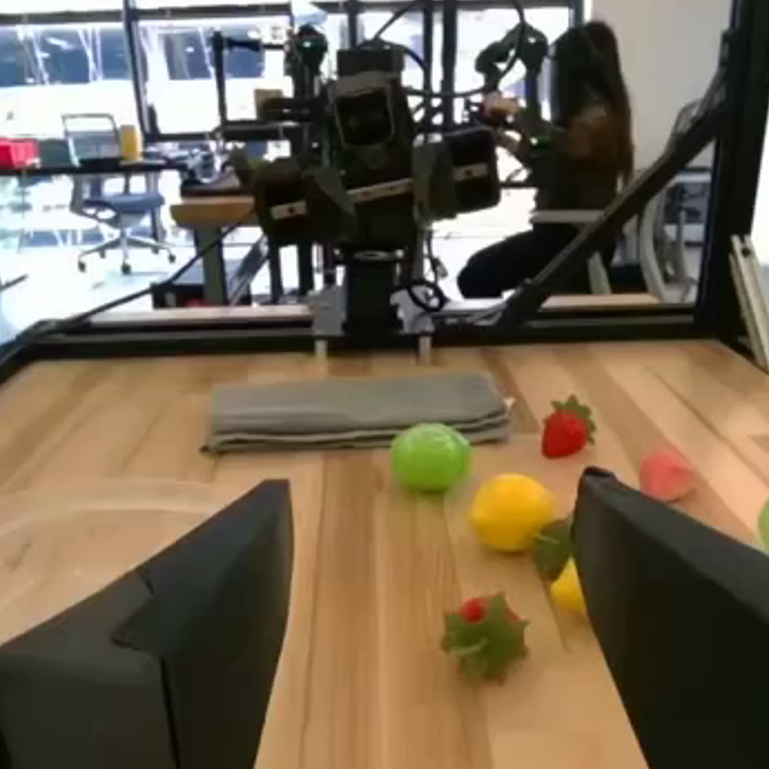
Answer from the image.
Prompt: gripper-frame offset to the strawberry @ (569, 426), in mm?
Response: right: 136, then down: 150, then forward: 376

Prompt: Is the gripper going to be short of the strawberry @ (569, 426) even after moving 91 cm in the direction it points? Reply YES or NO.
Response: NO

